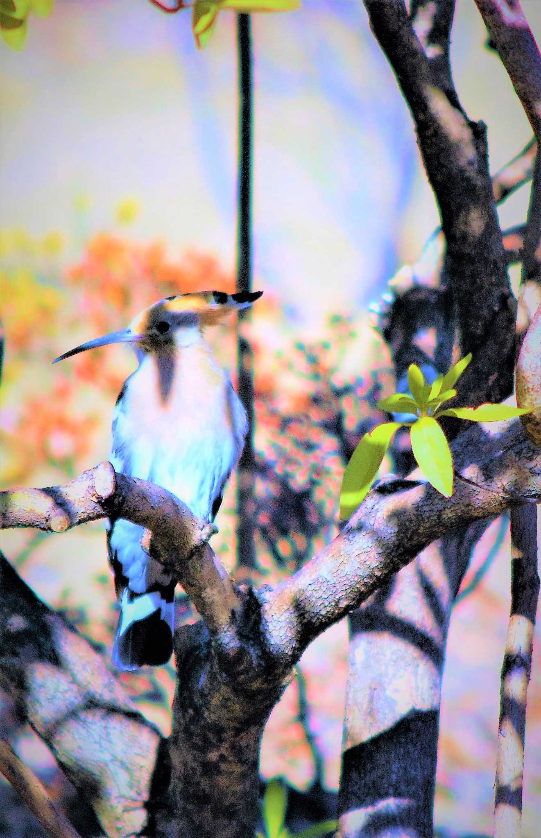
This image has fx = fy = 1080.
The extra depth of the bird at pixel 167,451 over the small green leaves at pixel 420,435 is 0.229 meters.
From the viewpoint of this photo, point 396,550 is 0.609 meters away.
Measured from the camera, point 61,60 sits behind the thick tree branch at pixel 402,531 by 0.340 meters.
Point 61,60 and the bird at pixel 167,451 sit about 0.395 meters from each other.
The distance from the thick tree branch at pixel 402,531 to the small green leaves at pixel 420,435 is 0.086 meters.
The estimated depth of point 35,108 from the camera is 0.949 meters.
